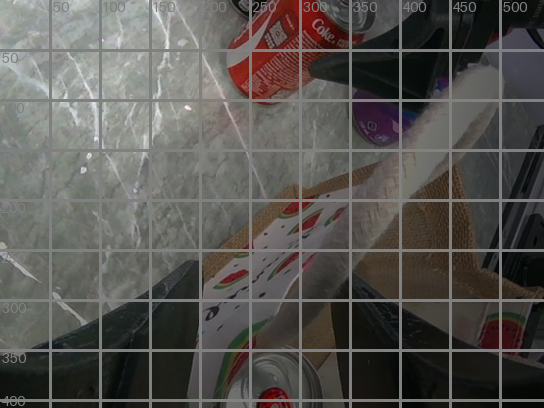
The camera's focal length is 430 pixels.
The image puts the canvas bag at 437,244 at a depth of 260 millimetres.
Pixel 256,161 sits 355 millimetres from the camera.
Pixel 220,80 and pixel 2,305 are 224 millimetres apart.
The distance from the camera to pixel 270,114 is 373 millimetres.
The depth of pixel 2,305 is 240 millimetres.
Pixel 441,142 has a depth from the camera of 90 millimetres.
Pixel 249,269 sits 275 millimetres from the camera.
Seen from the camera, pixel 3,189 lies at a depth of 253 millimetres.
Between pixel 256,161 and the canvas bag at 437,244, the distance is 159 millimetres.
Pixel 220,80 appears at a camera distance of 352 millimetres.
